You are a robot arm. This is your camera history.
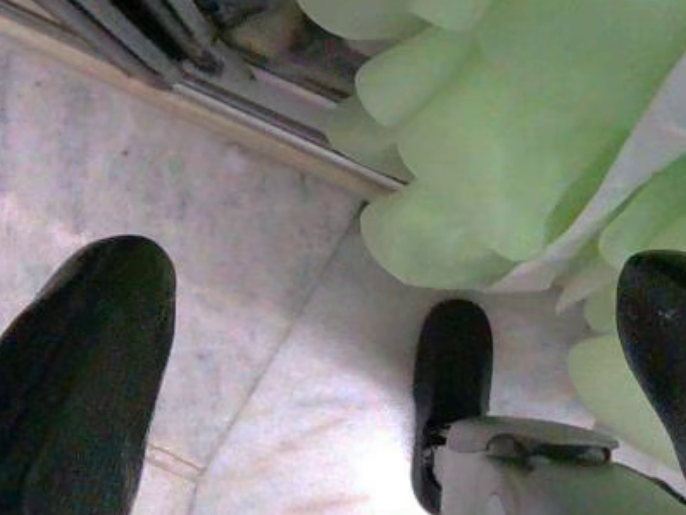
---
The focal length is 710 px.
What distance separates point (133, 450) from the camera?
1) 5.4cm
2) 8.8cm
2
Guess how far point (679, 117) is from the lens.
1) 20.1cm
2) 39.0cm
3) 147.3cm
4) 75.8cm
1
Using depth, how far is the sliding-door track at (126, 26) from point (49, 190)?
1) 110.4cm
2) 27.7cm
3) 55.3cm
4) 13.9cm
2
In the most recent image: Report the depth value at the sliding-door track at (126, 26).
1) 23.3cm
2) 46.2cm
2
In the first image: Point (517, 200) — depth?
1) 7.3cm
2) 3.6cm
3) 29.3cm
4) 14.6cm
3
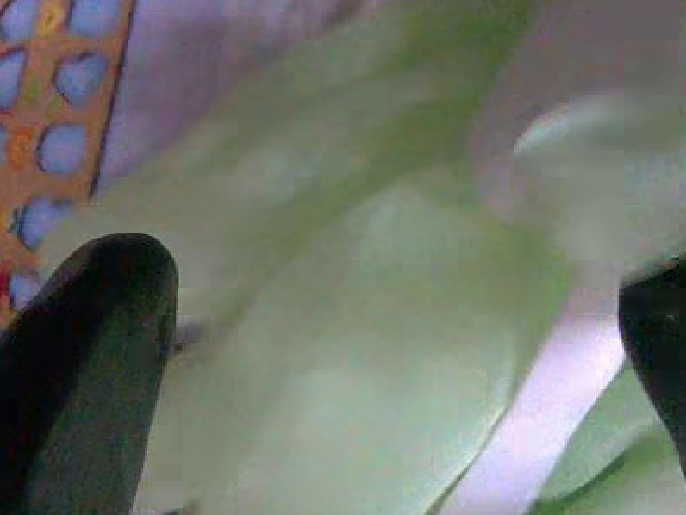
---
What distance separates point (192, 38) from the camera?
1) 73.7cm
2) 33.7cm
2
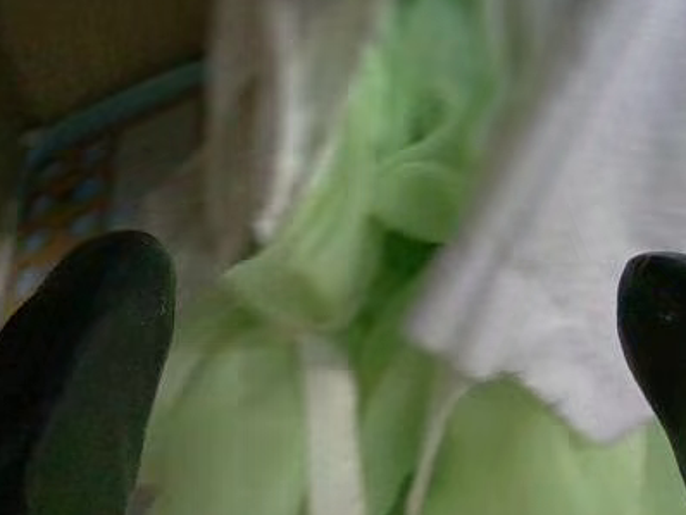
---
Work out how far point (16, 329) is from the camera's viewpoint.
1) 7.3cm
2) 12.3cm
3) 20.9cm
1
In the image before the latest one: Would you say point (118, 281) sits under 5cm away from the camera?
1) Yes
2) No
2
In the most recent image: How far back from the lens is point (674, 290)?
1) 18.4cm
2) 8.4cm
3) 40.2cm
2
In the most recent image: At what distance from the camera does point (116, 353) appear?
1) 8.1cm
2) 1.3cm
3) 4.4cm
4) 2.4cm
1
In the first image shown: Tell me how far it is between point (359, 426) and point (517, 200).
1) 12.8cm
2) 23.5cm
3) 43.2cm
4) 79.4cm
3
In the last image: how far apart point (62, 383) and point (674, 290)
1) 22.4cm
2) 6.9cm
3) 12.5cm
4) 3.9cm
2
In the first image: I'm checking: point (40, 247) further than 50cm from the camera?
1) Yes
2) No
1
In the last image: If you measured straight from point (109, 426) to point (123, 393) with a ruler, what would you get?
0.6cm
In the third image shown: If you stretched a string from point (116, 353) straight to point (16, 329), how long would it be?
1.2cm
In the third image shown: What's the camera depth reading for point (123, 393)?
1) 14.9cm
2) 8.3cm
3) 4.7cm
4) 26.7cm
2
